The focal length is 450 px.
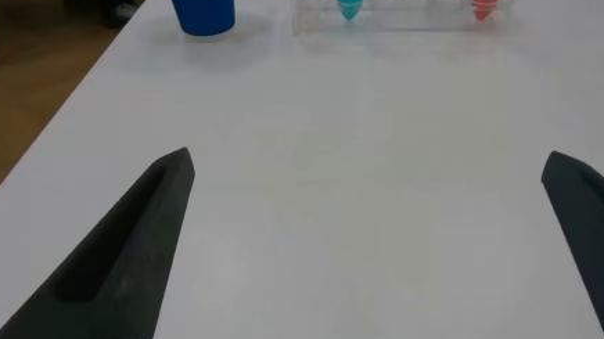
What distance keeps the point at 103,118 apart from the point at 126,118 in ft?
0.067

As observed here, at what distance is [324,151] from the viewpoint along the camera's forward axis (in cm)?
35.1

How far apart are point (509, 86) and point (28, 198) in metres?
0.408

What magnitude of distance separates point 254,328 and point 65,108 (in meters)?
0.285

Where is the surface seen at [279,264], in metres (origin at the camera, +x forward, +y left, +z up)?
(0.273, 0.013, -0.058)

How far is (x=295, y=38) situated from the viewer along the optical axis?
497mm

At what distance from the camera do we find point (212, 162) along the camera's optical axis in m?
0.347

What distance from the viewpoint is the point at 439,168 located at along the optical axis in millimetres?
330

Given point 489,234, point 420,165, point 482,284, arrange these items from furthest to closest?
point 420,165
point 489,234
point 482,284

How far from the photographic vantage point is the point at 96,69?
46.1 cm

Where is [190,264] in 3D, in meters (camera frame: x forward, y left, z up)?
(0.277, 0.068, -0.059)

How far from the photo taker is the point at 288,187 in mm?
323

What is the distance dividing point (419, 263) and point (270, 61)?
0.274 metres

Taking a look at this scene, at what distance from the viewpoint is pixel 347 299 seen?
9.94 inches

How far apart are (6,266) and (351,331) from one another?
8.48 inches

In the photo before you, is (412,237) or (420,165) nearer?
(412,237)

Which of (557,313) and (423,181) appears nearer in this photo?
(557,313)

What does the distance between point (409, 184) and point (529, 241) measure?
88 mm

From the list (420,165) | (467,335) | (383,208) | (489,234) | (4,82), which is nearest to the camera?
(467,335)

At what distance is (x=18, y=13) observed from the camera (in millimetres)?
2428

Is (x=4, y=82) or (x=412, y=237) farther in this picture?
(x=4, y=82)

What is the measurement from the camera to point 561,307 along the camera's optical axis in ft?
0.783

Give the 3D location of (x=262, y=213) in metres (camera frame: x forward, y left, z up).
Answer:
(0.305, 0.026, -0.030)
